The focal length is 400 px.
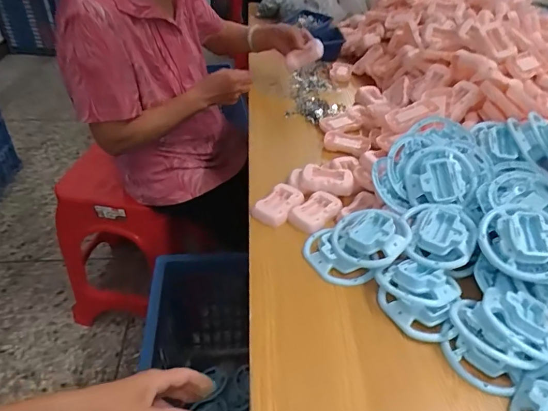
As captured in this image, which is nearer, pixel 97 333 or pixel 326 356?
pixel 326 356

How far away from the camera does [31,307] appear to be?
1.265 metres

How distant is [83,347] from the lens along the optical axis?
118.6 cm

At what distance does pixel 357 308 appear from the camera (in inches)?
19.64

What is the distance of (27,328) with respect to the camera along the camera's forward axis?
3.975ft

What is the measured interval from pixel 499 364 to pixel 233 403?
77.8 centimetres

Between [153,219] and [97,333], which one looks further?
[97,333]

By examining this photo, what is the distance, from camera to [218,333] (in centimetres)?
112.5

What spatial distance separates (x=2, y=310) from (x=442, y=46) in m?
1.422

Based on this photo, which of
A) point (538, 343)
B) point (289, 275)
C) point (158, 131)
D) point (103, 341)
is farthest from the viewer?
point (103, 341)

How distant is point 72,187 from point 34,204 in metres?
0.753

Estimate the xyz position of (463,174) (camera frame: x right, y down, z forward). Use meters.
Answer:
(0.272, -0.044, 0.574)

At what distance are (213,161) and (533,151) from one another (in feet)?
2.192

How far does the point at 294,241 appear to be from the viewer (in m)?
0.571

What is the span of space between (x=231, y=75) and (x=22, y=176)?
1.353 metres

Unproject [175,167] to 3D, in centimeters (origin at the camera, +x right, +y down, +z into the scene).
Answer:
(-22.0, -8.5, 89.5)

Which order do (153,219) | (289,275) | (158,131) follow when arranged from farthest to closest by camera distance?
(153,219) → (158,131) → (289,275)

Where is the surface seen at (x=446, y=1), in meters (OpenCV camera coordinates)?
(0.426, -0.501, 0.983)

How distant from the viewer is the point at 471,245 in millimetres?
516

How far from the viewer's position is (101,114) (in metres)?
0.767

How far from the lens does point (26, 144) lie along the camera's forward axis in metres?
1.968

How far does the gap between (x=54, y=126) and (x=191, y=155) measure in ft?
4.613

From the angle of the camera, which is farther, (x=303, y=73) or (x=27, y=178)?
(x=27, y=178)
